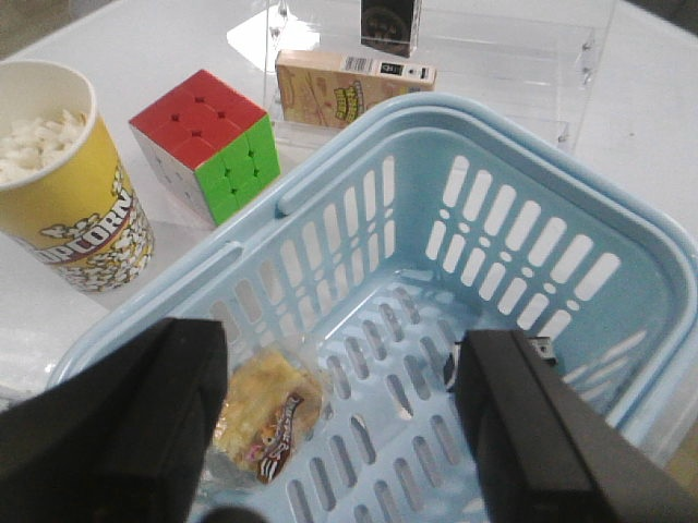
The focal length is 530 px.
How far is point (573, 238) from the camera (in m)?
0.34
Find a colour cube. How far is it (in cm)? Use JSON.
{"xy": [213, 143], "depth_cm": 46.3}
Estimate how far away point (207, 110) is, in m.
0.48
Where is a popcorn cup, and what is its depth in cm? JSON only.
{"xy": [65, 185], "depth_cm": 36.1}
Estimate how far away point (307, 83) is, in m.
0.53
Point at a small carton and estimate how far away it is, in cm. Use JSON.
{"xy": [349, 88], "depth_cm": 53.0}
